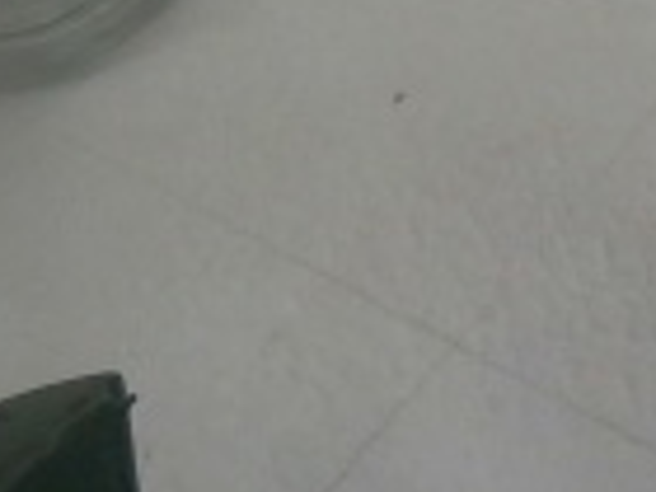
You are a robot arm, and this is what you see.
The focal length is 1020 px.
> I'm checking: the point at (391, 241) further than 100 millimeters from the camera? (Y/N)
Y.
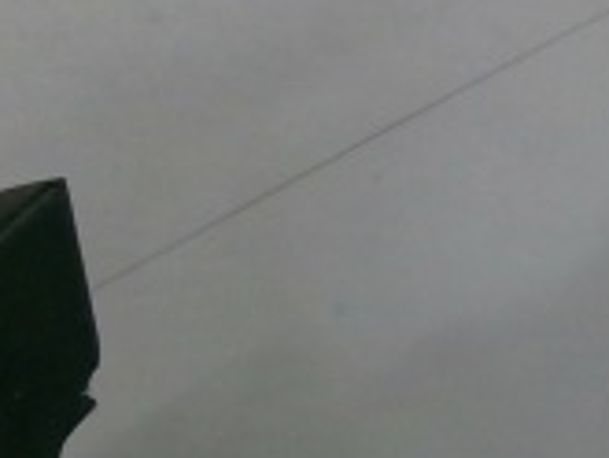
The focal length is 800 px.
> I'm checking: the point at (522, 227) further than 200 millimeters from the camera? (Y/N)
N.
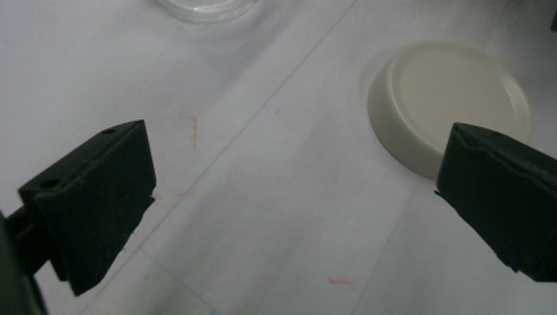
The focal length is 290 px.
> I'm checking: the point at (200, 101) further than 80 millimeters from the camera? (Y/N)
Y.
